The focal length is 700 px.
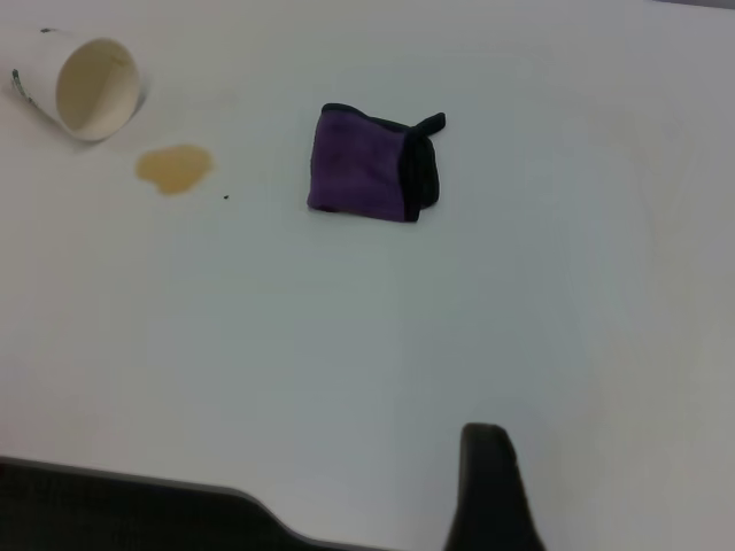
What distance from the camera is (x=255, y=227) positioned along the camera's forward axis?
1.912 feet

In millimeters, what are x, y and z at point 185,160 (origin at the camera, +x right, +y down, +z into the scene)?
(-155, -108, 621)

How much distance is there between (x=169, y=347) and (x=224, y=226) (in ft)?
0.381

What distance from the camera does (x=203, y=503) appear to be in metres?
0.461

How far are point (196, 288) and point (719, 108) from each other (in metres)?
0.512

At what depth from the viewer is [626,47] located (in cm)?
71.2

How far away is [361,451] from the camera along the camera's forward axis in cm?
48.2

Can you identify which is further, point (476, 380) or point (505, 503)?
point (476, 380)

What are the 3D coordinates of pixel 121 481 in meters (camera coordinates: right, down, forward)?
(-0.159, 0.133, 0.468)

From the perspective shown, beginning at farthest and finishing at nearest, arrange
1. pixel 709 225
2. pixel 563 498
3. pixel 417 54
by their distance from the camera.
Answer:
pixel 417 54
pixel 709 225
pixel 563 498

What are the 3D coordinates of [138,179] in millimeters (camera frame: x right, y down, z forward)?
(-193, -88, 608)

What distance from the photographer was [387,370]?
1.691 feet

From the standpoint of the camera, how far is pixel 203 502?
46.2 cm

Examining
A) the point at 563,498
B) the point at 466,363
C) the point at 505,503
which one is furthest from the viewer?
the point at 466,363

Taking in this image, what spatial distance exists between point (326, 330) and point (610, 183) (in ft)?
0.941

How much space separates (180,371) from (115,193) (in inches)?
7.21

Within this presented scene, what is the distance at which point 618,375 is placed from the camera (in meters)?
0.517

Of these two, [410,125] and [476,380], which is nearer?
[476,380]

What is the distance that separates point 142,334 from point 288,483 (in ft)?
0.528

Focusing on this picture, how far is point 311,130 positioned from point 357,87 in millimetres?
71

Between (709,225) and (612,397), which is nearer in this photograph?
(612,397)

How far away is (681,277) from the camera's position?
0.565m

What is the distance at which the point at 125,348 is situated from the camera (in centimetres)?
52.1
